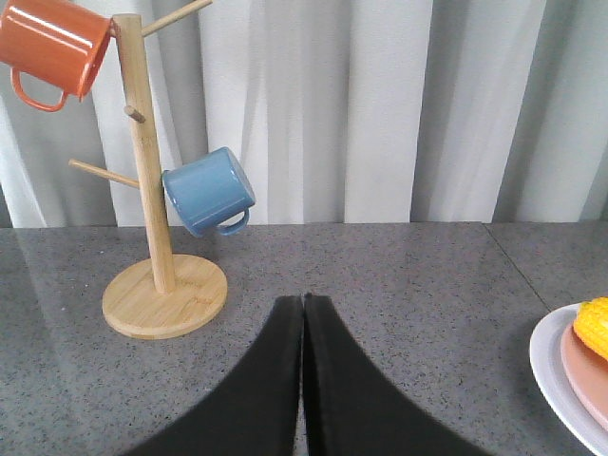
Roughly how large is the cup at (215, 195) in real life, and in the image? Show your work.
Physical span: about 7.4 cm
Edges: (177, 211), (248, 182)
Span in pixels = sqrt((248 - 177)^2 + (211 - 182)^2) = 77 px
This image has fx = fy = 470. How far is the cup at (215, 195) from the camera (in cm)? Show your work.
Depth = focal length * physical span / span in pixels = 470 * 7.4 / 77 = 45.2 cm
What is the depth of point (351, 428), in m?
0.062
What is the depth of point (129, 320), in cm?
47.7
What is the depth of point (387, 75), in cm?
56.3
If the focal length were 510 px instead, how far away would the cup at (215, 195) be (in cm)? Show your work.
Depth = focal length * physical span / span in pixels = 510 * 7.4 / 77 = 49.0 cm
